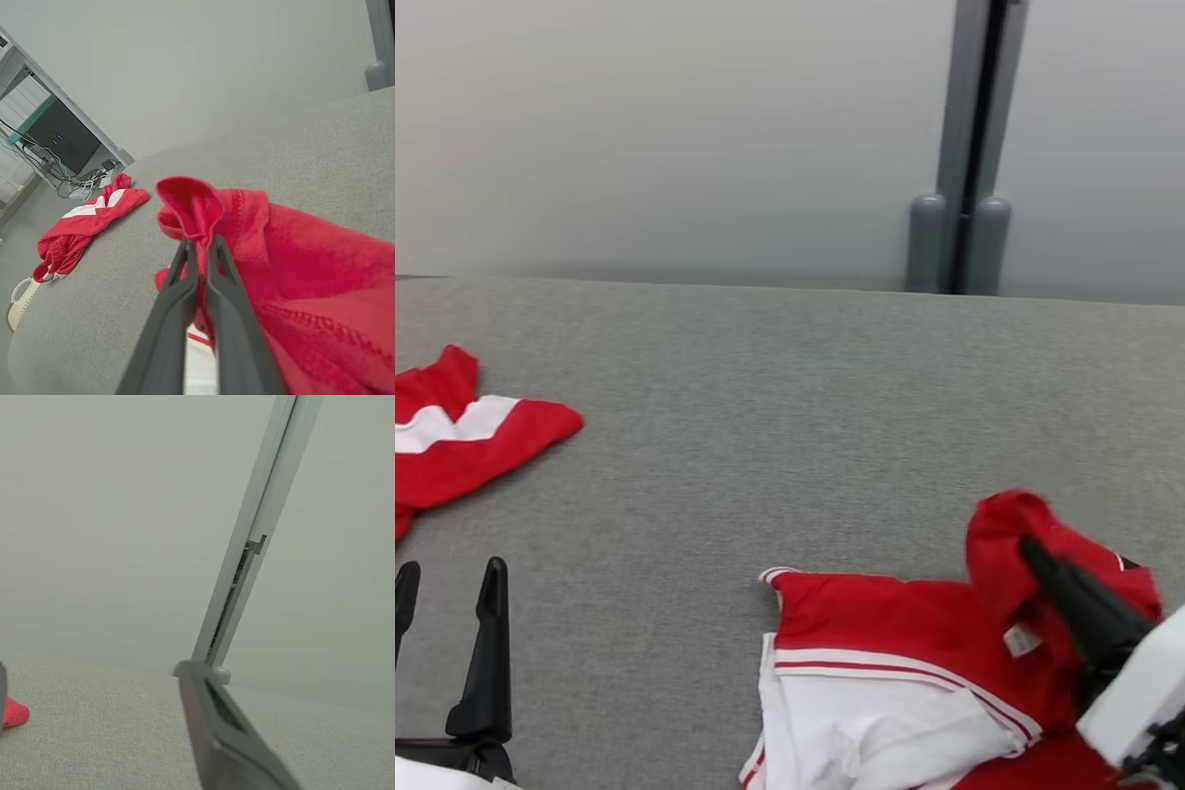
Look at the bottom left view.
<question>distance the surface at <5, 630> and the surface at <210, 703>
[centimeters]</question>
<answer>75.3</answer>
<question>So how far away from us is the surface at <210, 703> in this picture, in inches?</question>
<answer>3.5</answer>
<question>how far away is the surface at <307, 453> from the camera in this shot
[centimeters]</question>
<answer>77.7</answer>
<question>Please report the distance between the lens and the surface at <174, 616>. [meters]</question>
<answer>0.818</answer>
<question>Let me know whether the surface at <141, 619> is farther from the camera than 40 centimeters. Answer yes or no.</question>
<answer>yes</answer>
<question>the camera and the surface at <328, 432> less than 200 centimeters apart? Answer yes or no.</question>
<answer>yes</answer>
